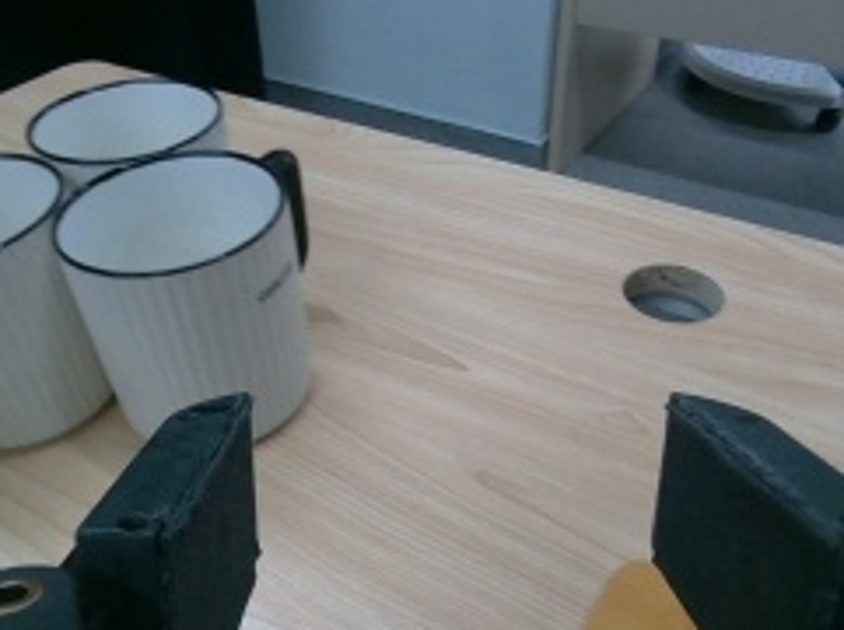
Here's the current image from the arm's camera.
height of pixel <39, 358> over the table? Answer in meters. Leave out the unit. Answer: 0.047
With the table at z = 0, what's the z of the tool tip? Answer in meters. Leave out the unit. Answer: 0.152
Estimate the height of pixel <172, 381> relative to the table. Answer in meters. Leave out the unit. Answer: 0.045
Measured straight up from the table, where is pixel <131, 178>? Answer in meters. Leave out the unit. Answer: 0.090
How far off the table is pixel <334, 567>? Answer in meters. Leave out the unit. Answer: 0.000
